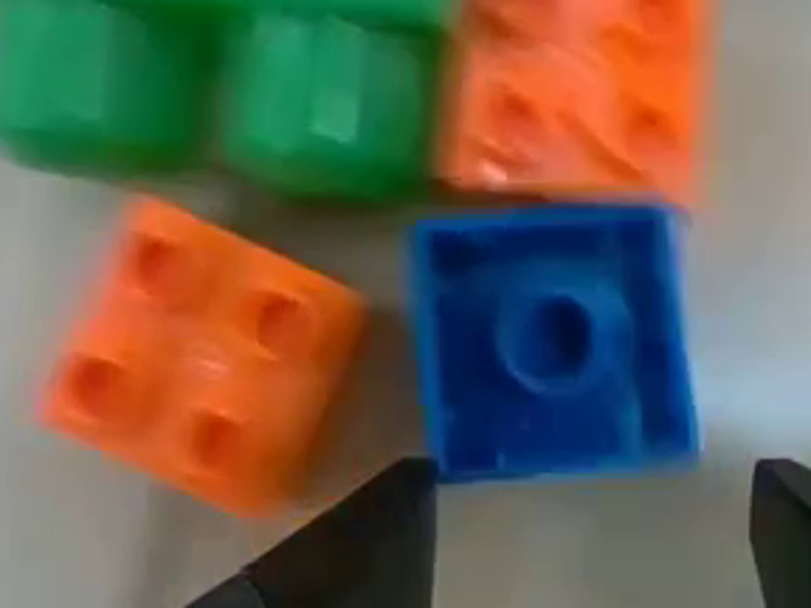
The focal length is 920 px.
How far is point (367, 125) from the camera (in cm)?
11.0
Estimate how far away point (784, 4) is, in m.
0.14
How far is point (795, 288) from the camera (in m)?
0.13
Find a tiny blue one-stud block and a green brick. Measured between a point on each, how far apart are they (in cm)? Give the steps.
Tiny blue one-stud block: pixel (547, 302), depth ≈ 11.1 cm
Green brick: pixel (328, 83), depth ≈ 10.8 cm
Difference in the image plane ≈ 3.7 cm
Depth difference = 11.1 - 10.8 = 0.3 cm
Straight-line distance = sqrt(difference in the image plane^2 + depth difference^2) = sqrt(3.7^2 + 0.3^2) = 3.7 cm
